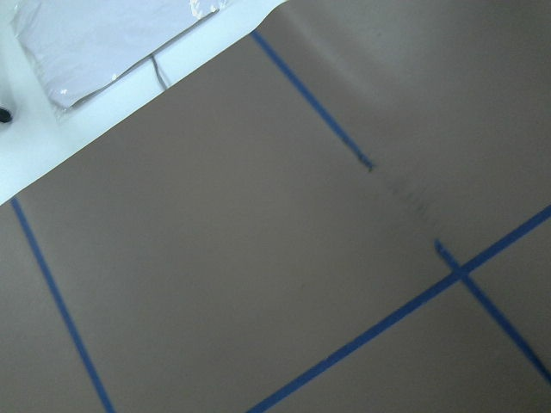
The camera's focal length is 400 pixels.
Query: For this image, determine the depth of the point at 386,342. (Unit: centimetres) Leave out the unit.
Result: 40
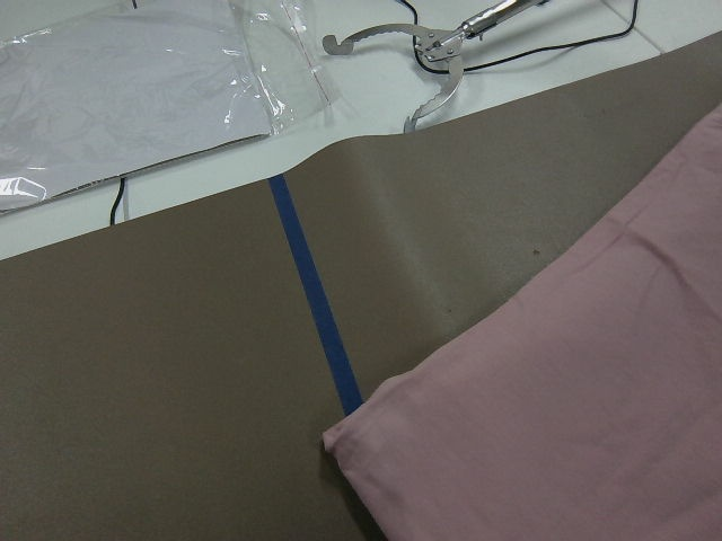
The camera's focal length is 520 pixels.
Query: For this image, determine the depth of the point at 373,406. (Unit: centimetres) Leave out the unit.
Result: 25
